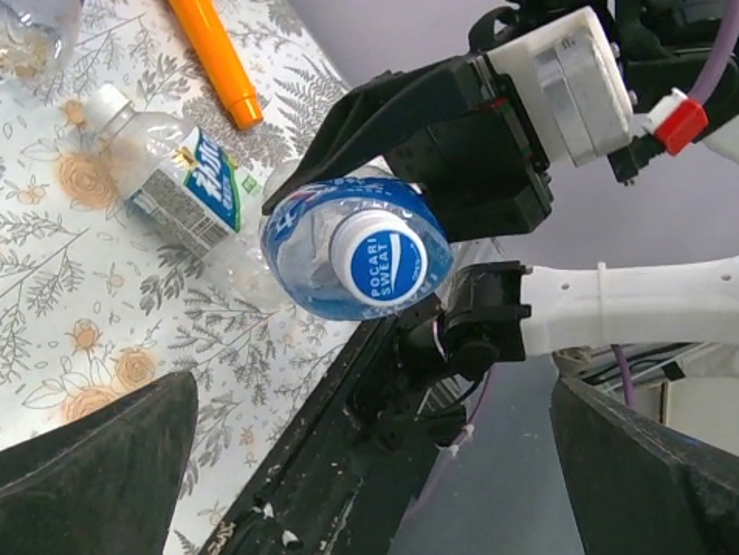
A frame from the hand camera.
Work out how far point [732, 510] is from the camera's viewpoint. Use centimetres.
Roughly 7.2 cm.
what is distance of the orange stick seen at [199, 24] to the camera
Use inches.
Roughly 21.7 in.
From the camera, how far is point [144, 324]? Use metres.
Roughly 0.428 m.
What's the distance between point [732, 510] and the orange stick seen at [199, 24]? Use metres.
Roughly 0.576 m.
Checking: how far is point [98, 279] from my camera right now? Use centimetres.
Roughly 41.6 cm.
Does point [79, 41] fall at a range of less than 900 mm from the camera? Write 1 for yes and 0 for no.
1
